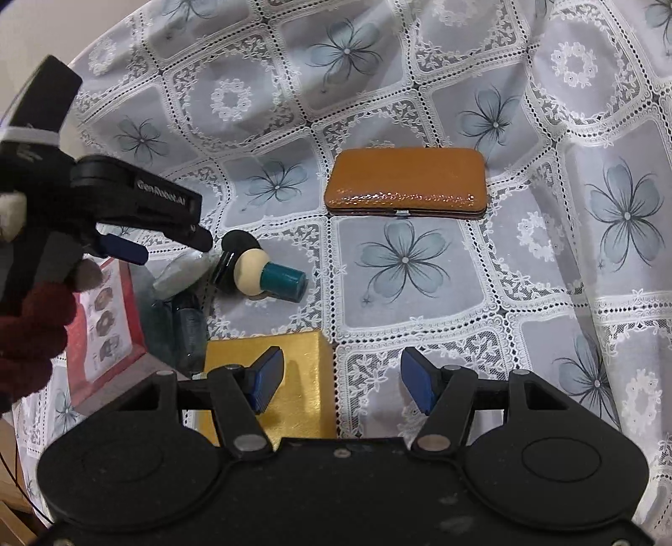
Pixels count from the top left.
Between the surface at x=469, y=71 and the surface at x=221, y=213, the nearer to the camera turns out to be the surface at x=469, y=71.
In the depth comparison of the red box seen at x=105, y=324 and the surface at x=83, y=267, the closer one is the surface at x=83, y=267.
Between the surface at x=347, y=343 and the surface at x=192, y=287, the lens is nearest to the surface at x=347, y=343.
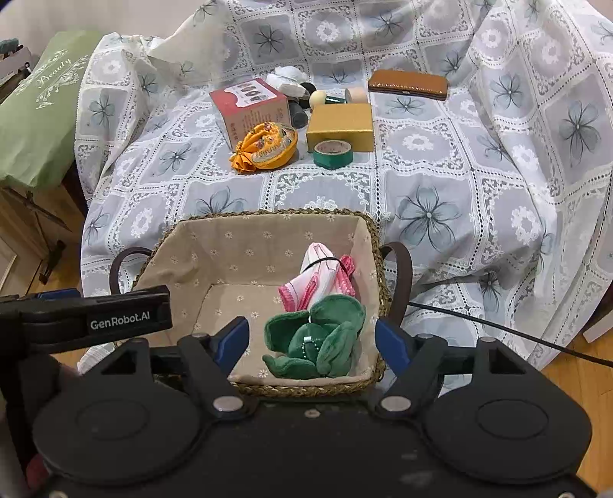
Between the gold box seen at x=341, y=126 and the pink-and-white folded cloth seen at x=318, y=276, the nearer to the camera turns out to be the pink-and-white folded cloth.
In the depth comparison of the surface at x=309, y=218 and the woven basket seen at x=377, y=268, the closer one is the woven basket seen at x=377, y=268.
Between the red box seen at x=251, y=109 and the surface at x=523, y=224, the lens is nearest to the surface at x=523, y=224.
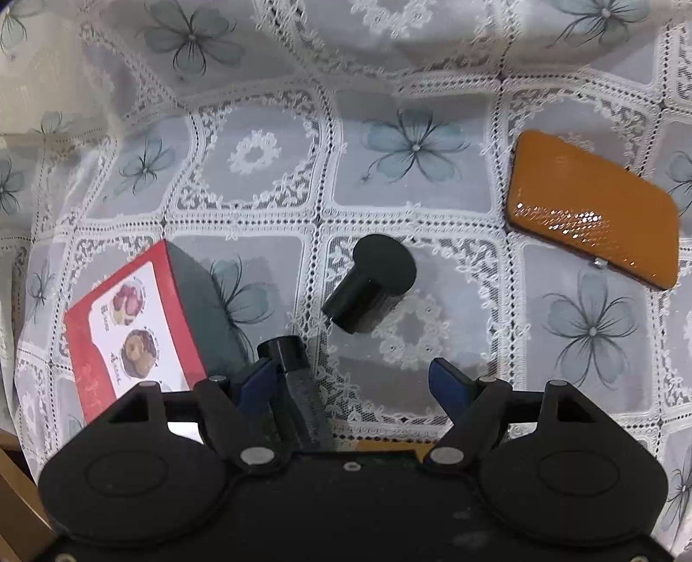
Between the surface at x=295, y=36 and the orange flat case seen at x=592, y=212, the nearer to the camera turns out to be the surface at x=295, y=36.
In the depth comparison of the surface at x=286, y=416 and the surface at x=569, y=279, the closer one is the surface at x=286, y=416.
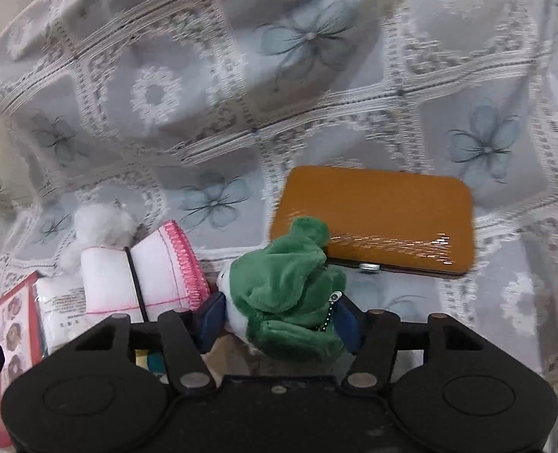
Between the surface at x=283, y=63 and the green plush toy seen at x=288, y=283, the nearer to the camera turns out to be the green plush toy seen at x=288, y=283.
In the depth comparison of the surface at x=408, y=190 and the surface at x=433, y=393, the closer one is the surface at x=433, y=393.
